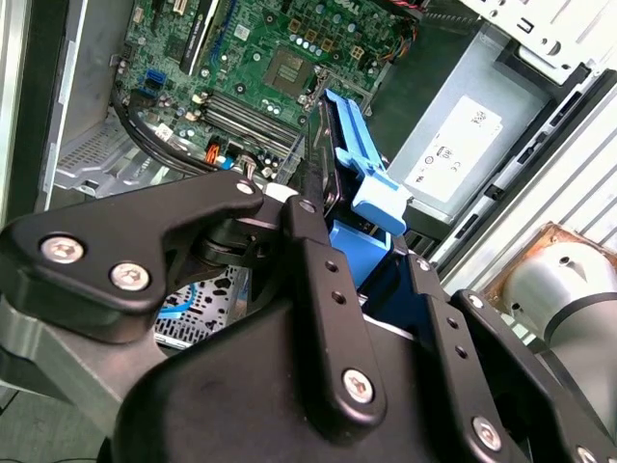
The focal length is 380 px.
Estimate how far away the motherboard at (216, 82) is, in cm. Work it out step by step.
Physical size ≈ 27.5 cm
Endpoints: (119, 82), (380, 82)
Apparent size = 380 − 119 = 261 px
Depth = focal length × physical size ÷ apparent size = 380 × 27.5 ÷ 261 = 40.0 cm
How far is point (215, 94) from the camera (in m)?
0.404
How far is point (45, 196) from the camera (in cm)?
30.1
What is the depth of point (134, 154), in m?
0.394
